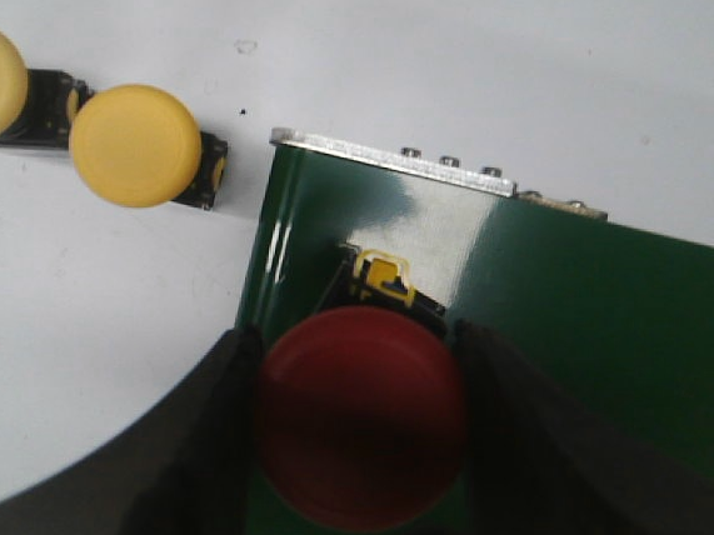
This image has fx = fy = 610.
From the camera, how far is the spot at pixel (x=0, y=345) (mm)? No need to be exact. Close to 256 millimetres.
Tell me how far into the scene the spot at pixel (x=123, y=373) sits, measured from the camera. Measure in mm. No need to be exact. Approximately 261 millimetres.
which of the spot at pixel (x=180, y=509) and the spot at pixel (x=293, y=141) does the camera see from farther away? The spot at pixel (x=293, y=141) is the more distant one.
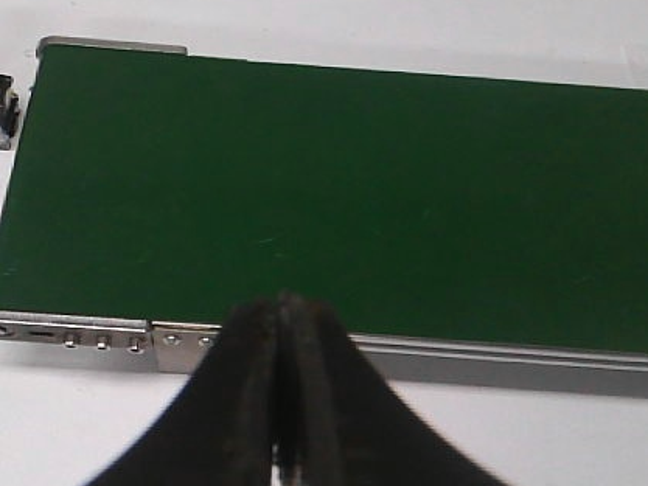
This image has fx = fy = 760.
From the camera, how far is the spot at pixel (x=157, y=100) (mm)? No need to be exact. Close to 395 millimetres.
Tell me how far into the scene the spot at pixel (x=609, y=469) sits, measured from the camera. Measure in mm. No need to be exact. Approximately 422 millimetres.
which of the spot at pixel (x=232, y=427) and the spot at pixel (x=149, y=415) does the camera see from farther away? The spot at pixel (x=149, y=415) is the more distant one.
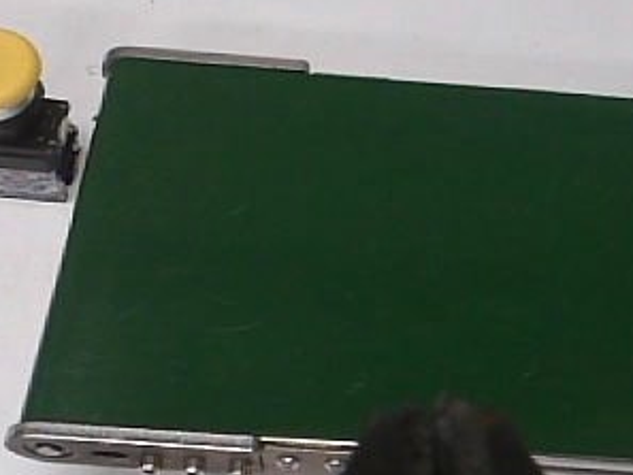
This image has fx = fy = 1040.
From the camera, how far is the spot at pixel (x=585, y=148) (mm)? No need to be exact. Close to 405 millimetres.
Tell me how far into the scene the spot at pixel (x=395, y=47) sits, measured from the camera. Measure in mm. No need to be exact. Approximately 509 millimetres.
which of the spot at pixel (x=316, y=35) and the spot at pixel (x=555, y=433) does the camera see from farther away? The spot at pixel (x=316, y=35) is the more distant one.
